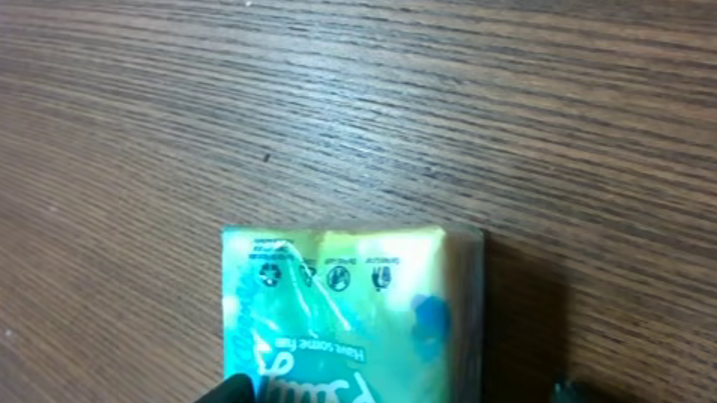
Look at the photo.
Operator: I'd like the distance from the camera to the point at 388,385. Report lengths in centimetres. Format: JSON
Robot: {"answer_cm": 7.8}
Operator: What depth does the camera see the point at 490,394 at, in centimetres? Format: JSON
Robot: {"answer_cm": 10.0}
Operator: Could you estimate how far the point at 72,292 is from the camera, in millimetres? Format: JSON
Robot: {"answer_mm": 186}
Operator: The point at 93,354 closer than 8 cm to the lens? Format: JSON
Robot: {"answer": false}
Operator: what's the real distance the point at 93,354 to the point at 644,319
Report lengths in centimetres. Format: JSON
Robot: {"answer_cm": 17.6}
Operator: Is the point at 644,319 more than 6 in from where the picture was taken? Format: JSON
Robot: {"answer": false}
